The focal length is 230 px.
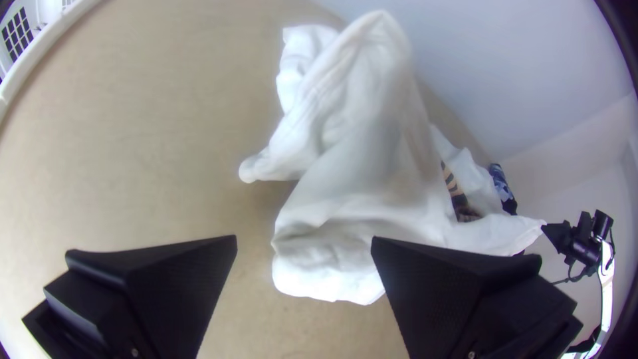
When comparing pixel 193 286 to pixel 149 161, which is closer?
pixel 193 286

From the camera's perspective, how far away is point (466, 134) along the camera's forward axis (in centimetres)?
51.2

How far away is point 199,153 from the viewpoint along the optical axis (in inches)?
6.07

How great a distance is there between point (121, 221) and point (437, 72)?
0.787 meters

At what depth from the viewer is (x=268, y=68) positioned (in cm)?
21.1

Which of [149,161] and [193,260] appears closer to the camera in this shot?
[193,260]

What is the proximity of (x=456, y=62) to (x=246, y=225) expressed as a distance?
0.722 metres

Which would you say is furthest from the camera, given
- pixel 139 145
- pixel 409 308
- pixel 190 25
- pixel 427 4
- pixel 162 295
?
pixel 427 4

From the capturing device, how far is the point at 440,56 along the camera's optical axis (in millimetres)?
504

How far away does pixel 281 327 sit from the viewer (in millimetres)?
145

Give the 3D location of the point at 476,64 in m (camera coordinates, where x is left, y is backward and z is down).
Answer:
(-0.529, -0.477, -0.365)

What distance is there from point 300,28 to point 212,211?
0.175 meters

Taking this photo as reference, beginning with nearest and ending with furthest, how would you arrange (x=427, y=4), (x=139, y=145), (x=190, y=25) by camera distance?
(x=139, y=145)
(x=190, y=25)
(x=427, y=4)

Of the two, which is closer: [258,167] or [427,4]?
[258,167]

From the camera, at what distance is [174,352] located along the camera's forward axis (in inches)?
1.94

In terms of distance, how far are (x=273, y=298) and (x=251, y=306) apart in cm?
1.7

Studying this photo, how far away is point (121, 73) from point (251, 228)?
17.4 cm

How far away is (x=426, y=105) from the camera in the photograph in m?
0.395

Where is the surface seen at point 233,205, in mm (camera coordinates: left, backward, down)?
(49, -156, 15)

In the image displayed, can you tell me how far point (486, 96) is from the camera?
57.3cm

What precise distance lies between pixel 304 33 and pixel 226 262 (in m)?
0.194

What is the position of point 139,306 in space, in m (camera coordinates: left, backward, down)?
(0.040, -0.040, 0.030)

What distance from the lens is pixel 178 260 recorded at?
5.9 cm
